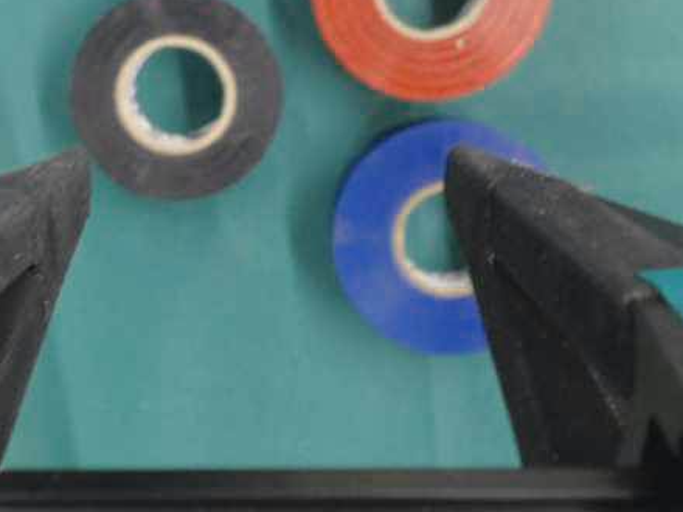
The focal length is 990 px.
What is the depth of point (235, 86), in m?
0.314
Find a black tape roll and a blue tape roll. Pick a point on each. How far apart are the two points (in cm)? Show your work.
Black tape roll: pixel (159, 163), depth ~ 31.7 cm
Blue tape roll: pixel (427, 311), depth ~ 31.9 cm
Offset in the image plane ~ 9.9 cm
Depth offset = 31.9 - 31.7 = 0.2 cm
Distance = sqrt(offset in the image plane**2 + depth offset**2) = sqrt(9.9**2 + 0.2**2) = 9.9 cm
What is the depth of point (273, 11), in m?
0.329
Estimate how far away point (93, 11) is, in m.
0.330
